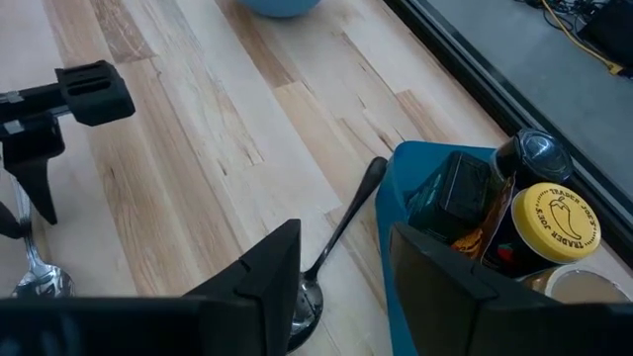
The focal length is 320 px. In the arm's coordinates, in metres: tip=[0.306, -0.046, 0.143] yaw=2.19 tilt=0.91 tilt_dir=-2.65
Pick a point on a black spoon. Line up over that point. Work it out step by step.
Black spoon: pixel (309, 308)
Spot straight below the gripper: (296, 310)
Offset right in the picture ≈ 0.007 m
Offset up in the picture ≈ -0.002 m
Picture right, in the arm's axes = (cos(yaw), sin(yaw)) = (cos(2.19), sin(2.19)) = (-0.580, 0.814)
Picture up, in the arm's axes = (-sin(yaw), cos(yaw)) = (-0.814, -0.580)
Move = offset right × picture right + offset up × picture up = 0.007 × (-0.580, 0.814) + (-0.002) × (-0.814, -0.580) = (-0.002, 0.007) m
New position = tip + move = (0.306, -0.046) + (-0.002, 0.007) = (0.304, -0.039) m
Length of the move = √((-0.002)² + 0.007²) = 0.007 m
Lined up before moving (within 0.02 m)? 0.007 < 0.02, so yes
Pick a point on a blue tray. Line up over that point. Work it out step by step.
Blue tray: pixel (418, 157)
Spot straight below the gripper: (296, 310)
Offset right in the picture ≈ 0.092 m
Offset up in the picture ≈ 0.111 m
Picture right, in the arm's axes = (cos(yaw), sin(yaw)) = (cos(2.19), sin(2.19)) = (-0.580, 0.814)
Picture up, in the arm's axes = (-sin(yaw), cos(yaw)) = (-0.814, -0.580)
Move = offset right × picture right + offset up × picture up = 0.092 × (-0.580, 0.814) + 0.111 × (-0.814, -0.580) = (-0.144, 0.011) m
New position = tip + move = (0.306, -0.046) + (-0.144, 0.011) = (0.162, -0.035) m
Length of the move = √((-0.144)² + 0.011²) = 0.144 m
Lined up before moving (within 0.02 m)? 0.144 ≥ 0.02, so no
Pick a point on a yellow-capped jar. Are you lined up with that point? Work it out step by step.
Yellow-capped jar: pixel (548, 232)
Spot straight below the gripper: (296, 310)
Offset right in the picture ≈ 0.134 m
Offset up in the picture ≈ 0.029 m
Picture right, in the arm's axes = (cos(yaw), sin(yaw)) = (cos(2.19), sin(2.19)) = (-0.580, 0.814)
Picture up, in the arm's axes = (-sin(yaw), cos(yaw)) = (-0.814, -0.580)
Move = offset right × picture right + offset up × picture up = 0.134 × (-0.580, 0.814) + 0.029 × (-0.814, -0.580) = (-0.101, 0.092) m
New position = tip + move = (0.306, -0.046) + (-0.101, 0.092) = (0.205, 0.046) m
Length of the move = √((-0.101)² + 0.092²) = 0.137 m
Lined up (within 0.02 m)? 0.137 ≥ 0.02, so no
